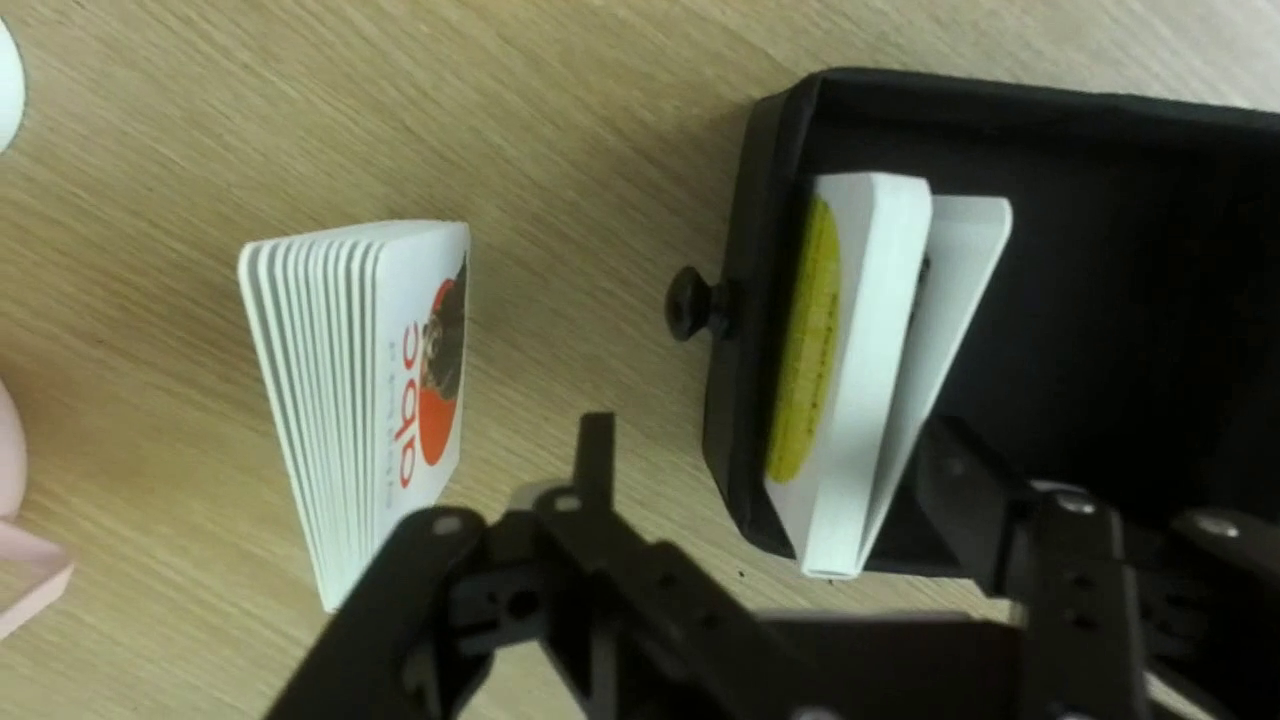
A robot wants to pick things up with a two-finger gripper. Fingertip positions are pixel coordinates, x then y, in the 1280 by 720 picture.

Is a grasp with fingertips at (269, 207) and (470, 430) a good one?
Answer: No

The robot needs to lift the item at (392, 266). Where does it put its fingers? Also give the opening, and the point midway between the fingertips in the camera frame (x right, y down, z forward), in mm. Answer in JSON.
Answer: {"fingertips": [[252, 436], [506, 349]], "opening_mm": 75, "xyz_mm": [-71, 8, 199]}

